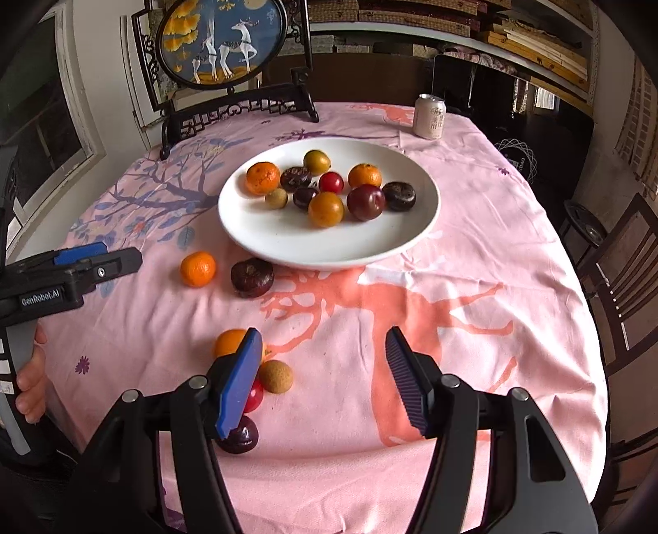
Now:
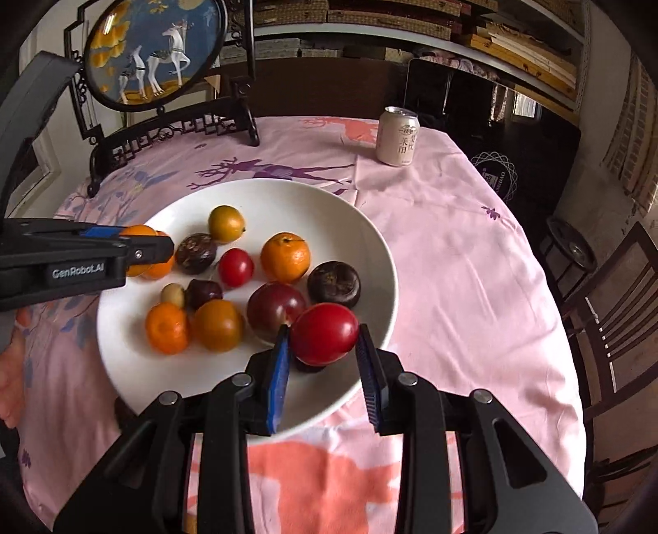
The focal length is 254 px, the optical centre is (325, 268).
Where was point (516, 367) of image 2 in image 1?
[525, 257]
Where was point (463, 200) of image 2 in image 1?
[481, 161]
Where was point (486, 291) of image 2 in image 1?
[499, 213]
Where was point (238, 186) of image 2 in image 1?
[319, 141]
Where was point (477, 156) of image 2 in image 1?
[499, 143]
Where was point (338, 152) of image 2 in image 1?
[383, 128]
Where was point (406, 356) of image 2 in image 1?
[448, 237]
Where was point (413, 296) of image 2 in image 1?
[449, 209]
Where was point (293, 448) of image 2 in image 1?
[381, 288]
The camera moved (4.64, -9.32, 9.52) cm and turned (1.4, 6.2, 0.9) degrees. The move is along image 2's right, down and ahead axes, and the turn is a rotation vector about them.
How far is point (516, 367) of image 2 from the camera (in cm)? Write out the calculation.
Match in image 1: (525, 257)
Lens distortion: too large to triangulate
Depth by eye ≈ 15.5 cm
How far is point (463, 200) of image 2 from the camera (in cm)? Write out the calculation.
Match in image 1: (481, 161)
Lens distortion: too large to triangulate
Depth by eye ≈ 30.0 cm
